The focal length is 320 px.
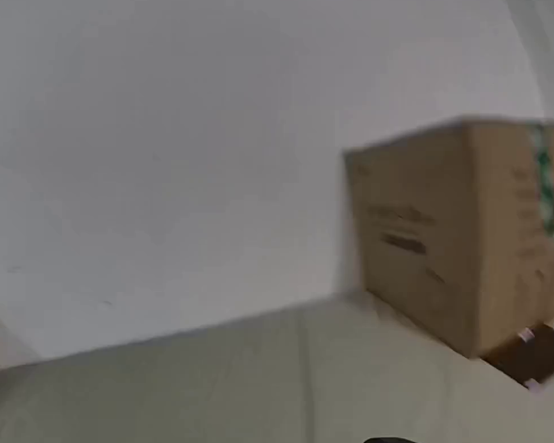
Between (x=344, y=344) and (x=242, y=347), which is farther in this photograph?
(x=242, y=347)

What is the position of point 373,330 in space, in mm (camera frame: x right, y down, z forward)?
(251, 254, 769)

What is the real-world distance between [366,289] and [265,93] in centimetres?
69.5

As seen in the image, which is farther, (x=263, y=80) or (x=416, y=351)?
(x=263, y=80)

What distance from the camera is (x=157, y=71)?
2.966ft

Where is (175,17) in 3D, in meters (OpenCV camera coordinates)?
(-0.260, -0.670, 0.897)

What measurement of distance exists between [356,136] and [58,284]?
1.120 meters

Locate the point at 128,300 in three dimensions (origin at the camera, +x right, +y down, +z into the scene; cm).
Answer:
(-48.7, 25.4, 96.2)

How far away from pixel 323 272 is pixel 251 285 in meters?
0.251

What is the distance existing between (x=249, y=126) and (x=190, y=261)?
0.464 meters

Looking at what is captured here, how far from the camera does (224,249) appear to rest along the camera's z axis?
1.019m

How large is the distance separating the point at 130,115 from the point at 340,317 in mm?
857

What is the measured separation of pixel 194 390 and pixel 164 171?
0.639 metres

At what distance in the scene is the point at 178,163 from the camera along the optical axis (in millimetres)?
949

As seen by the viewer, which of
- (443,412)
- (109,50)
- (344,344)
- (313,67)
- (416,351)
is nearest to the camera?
(443,412)

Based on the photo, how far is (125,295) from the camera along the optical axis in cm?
95.8

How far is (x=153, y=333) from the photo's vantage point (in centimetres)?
99.9

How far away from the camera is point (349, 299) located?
3.333 feet

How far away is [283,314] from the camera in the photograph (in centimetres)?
104.0

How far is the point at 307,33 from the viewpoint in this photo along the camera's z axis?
39.50 inches

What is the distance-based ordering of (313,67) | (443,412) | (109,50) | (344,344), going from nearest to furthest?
(443,412) → (344,344) → (109,50) → (313,67)

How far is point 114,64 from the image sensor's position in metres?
0.868
